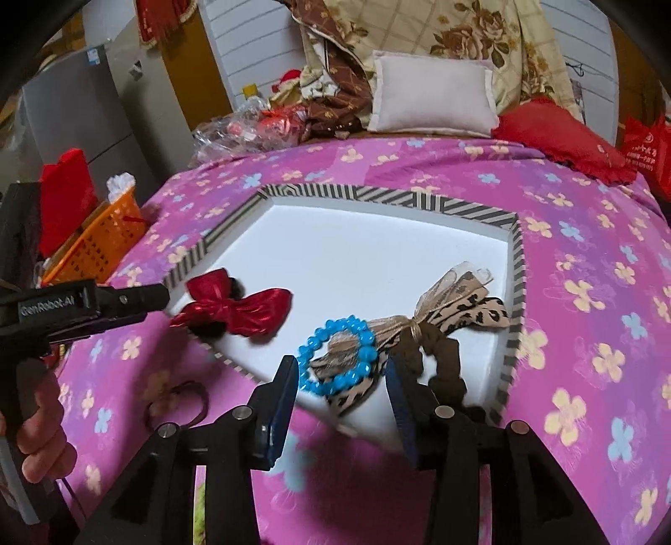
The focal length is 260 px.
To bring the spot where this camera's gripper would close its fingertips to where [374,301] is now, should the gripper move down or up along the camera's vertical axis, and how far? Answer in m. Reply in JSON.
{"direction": "up", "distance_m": 0.033}

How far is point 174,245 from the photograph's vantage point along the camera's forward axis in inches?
15.05

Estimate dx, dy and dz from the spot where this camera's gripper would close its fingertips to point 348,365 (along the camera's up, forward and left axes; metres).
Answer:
(-0.006, 0.030, -0.006)

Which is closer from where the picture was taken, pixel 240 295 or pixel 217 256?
pixel 240 295

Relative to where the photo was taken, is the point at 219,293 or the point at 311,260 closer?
the point at 219,293

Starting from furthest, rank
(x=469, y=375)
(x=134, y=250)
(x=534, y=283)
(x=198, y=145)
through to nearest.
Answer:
(x=198, y=145), (x=134, y=250), (x=534, y=283), (x=469, y=375)

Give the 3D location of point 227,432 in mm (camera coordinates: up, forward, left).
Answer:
(-40, 65, 33)

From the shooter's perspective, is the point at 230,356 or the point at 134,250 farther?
the point at 134,250

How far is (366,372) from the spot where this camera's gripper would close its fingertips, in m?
0.030

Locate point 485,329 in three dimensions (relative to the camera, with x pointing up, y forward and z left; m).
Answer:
(-0.024, 0.172, -0.111)

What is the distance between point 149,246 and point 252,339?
40.1 centimetres

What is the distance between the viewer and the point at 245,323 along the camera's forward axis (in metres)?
0.197

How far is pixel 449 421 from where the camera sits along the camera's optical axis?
0.069m

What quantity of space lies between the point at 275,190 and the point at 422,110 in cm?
57.4

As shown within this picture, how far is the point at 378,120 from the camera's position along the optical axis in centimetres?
65.5

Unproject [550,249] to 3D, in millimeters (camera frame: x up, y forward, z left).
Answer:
(53, 208, -231)

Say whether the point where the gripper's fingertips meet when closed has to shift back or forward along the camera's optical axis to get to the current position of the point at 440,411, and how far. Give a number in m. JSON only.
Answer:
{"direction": "back", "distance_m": 0.055}

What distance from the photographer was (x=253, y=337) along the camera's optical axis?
21.5cm

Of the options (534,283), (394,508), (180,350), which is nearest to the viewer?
(394,508)

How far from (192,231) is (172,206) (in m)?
0.230

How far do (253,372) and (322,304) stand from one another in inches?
3.18

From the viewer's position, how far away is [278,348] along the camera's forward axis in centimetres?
20.3

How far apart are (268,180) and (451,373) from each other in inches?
18.32

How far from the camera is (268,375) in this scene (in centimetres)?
18.8

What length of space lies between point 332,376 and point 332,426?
0.034 meters

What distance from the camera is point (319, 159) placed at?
482 mm

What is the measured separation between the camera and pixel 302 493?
4.99 inches
